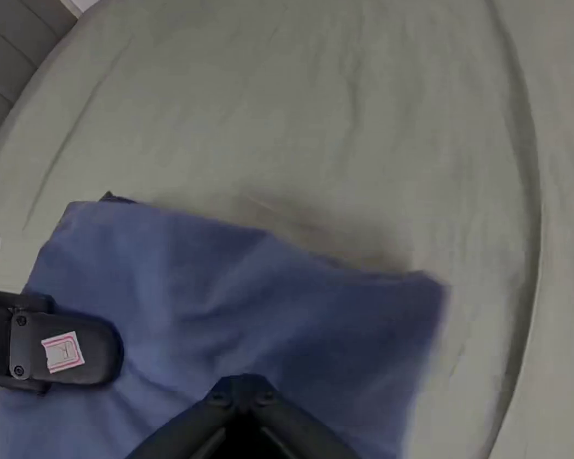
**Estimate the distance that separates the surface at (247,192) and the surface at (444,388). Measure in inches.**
Best guess: 6.4 inches.

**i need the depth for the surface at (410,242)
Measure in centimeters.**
Looks like 16.1 centimeters.

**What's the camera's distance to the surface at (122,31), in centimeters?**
I'd estimate 45.2 centimeters.

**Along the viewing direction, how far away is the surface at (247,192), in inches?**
8.1 inches.

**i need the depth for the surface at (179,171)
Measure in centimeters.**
23.4 centimeters, roughly.

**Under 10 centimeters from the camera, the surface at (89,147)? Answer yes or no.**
no

